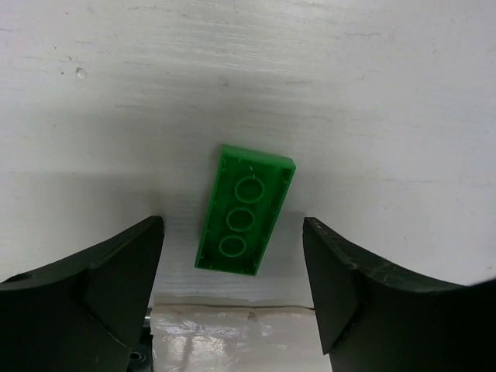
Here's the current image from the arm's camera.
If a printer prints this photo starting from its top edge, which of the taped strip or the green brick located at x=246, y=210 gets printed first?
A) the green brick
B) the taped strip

A)

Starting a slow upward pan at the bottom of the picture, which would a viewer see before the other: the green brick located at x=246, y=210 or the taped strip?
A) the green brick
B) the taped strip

B)

